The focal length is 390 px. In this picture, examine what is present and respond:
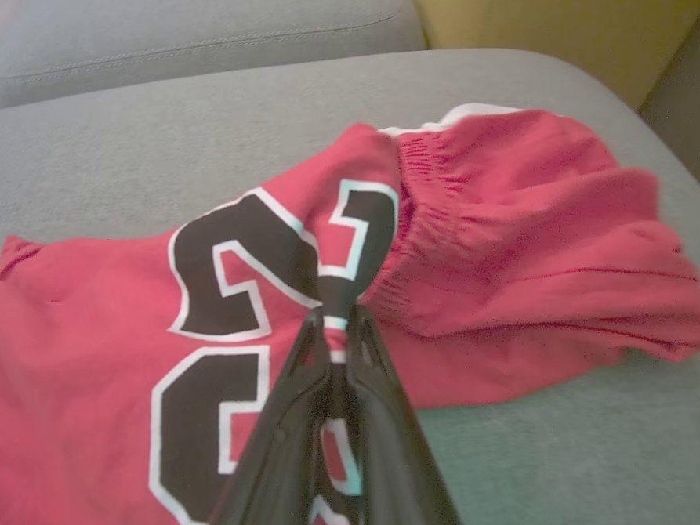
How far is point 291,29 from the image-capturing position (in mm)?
458

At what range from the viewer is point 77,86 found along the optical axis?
1.432 feet

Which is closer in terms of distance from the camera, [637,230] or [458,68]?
[637,230]

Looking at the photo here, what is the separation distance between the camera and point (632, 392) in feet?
0.59

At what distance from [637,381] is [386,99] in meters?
0.25

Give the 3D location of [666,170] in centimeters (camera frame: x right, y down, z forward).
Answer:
(22.7, -6.6, 28.4)

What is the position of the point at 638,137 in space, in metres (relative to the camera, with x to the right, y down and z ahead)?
(0.227, -0.098, 0.313)

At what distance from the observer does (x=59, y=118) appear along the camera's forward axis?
0.31 meters

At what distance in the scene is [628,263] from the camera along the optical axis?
0.17 metres

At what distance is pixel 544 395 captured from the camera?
178 millimetres

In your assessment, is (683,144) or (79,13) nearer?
(79,13)

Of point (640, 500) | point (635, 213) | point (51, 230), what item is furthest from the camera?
point (51, 230)

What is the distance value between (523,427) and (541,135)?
15.9 centimetres

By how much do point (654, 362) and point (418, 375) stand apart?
122 mm

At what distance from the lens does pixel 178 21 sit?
457 millimetres

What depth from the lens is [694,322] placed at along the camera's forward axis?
17.2cm

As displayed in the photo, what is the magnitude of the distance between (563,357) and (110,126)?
1.117ft

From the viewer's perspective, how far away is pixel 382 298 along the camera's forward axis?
0.16 m

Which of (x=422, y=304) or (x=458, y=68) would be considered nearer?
(x=422, y=304)

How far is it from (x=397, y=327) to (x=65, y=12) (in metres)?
0.60

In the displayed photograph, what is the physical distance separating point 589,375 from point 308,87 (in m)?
0.29

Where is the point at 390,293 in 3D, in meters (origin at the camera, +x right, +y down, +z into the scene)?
(0.017, 0.013, 0.161)

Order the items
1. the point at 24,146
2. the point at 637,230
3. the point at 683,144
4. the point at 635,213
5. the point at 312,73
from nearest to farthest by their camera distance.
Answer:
1. the point at 637,230
2. the point at 635,213
3. the point at 24,146
4. the point at 312,73
5. the point at 683,144
